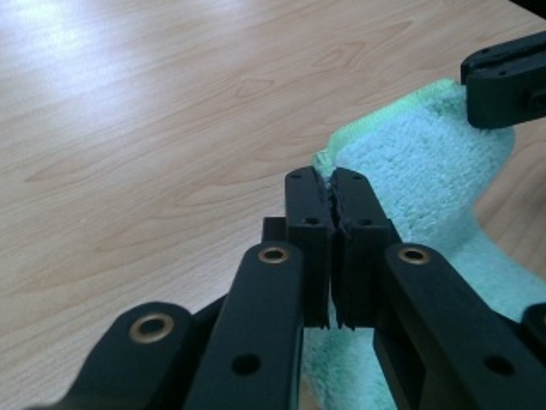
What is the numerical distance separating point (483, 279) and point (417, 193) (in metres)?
0.085

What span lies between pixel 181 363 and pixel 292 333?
0.058 ft

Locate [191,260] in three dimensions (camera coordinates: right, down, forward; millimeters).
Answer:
(-37, 25, 173)

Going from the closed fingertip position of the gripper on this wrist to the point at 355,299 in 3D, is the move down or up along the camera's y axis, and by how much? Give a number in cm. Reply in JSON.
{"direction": "down", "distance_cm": 2.6}

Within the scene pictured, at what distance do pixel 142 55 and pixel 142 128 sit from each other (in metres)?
0.072

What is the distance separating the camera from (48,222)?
0.177m

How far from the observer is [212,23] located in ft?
0.955

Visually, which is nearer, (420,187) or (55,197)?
(420,187)

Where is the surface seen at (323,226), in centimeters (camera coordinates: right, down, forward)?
(1.1, 0.5, 8.0)

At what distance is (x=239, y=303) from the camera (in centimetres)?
6.2

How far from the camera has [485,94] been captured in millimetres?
135

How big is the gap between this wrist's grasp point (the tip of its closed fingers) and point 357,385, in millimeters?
77

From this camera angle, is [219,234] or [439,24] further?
[439,24]

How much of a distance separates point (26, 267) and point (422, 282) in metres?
0.165

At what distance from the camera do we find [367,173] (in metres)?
0.115

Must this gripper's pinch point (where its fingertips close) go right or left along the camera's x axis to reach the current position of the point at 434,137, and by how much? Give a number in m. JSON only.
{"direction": "right", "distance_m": 0.049}

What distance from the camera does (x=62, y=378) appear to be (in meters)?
0.140

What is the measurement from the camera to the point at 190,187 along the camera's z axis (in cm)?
19.7

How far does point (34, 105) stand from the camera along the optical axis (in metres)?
0.219

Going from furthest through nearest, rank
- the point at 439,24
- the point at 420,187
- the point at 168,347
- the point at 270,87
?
the point at 439,24 > the point at 270,87 > the point at 420,187 > the point at 168,347

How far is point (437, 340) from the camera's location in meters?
0.052

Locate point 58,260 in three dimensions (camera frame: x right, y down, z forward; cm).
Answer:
(-9.3, 2.4, 16.7)

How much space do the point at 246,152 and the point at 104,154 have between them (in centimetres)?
7.5

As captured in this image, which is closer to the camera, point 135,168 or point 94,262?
point 94,262

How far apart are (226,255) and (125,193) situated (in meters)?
0.061

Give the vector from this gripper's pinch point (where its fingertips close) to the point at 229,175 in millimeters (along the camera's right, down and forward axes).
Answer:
(-36, -12, 97)

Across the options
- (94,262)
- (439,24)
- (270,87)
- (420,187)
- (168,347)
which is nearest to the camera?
(168,347)
